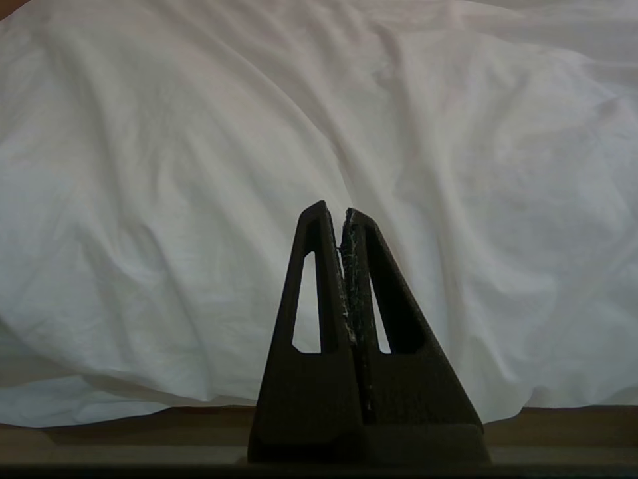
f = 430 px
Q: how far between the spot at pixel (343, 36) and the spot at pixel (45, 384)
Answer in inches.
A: Best guess: 21in.
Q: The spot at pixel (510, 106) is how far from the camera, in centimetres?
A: Looks like 42cm.
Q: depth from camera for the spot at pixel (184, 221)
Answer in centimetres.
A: About 36cm from the camera.
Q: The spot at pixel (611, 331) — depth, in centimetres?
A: The camera is 35cm from the spot at pixel (611, 331).
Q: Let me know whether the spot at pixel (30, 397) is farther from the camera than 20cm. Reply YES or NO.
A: YES.
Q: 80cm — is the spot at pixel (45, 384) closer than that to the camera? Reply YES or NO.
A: YES.
